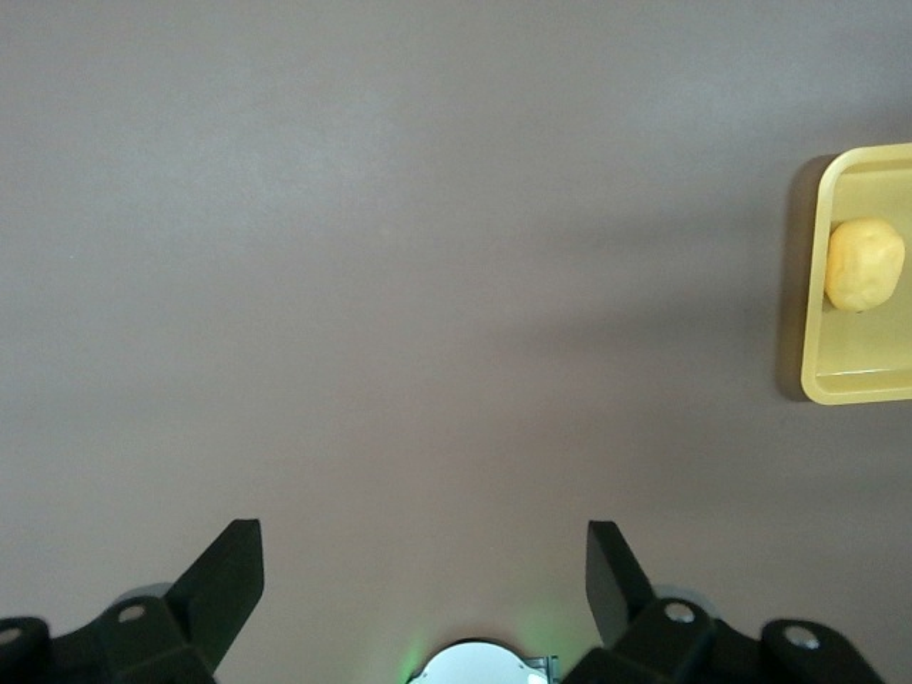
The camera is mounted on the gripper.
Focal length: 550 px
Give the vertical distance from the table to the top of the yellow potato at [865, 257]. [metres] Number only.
0.036
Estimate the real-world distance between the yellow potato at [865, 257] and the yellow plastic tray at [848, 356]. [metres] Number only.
0.121
